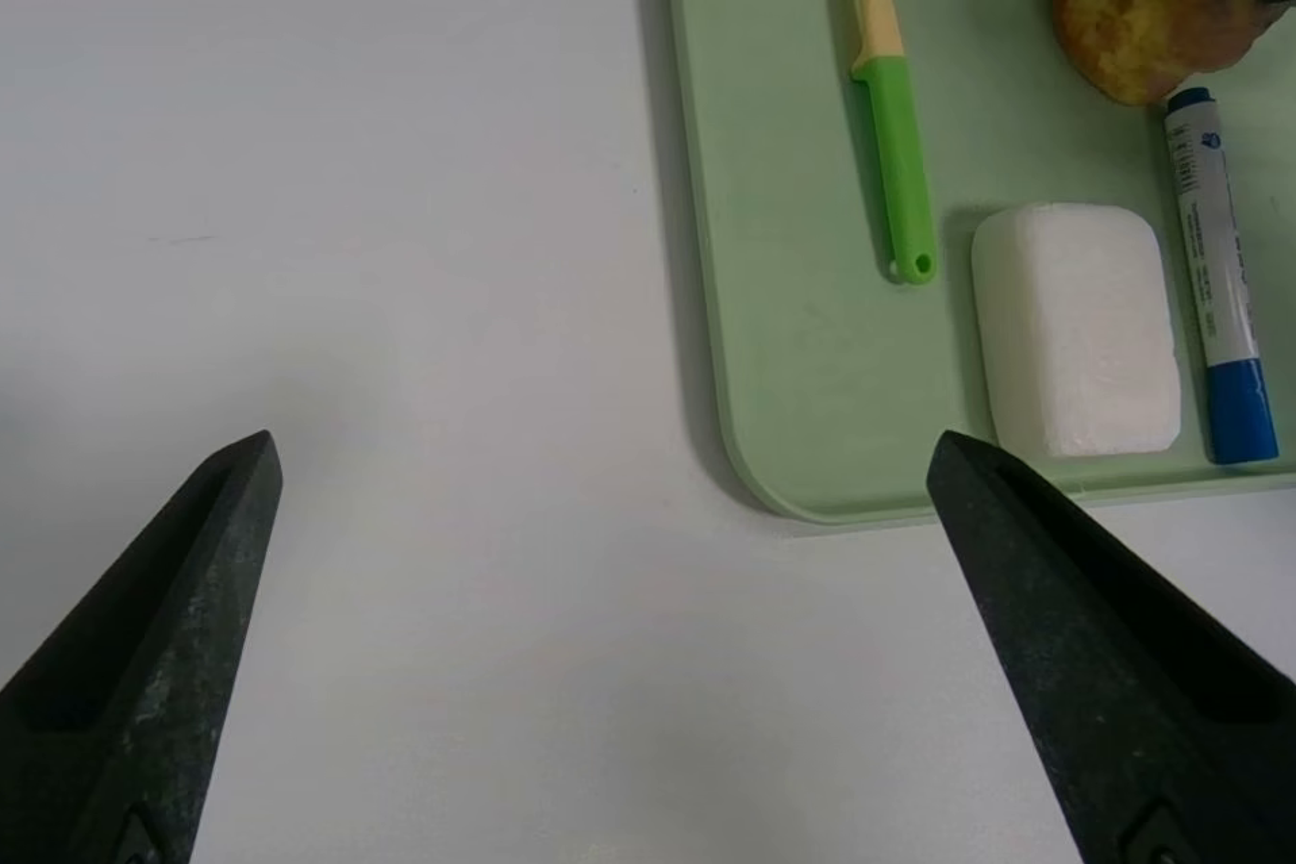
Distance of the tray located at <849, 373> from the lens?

~11.4 in.

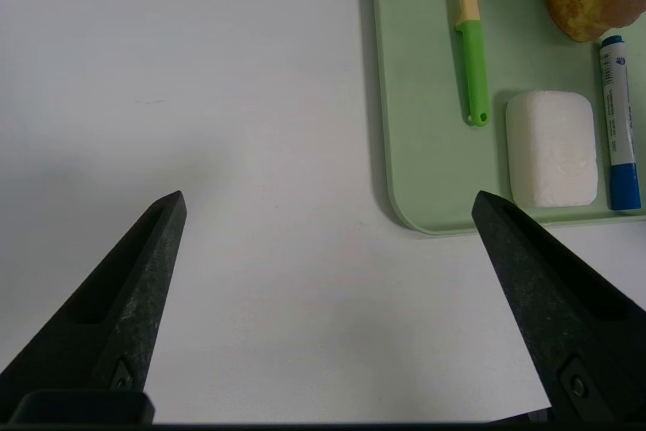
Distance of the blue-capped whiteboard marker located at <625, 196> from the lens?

~12.3 in.

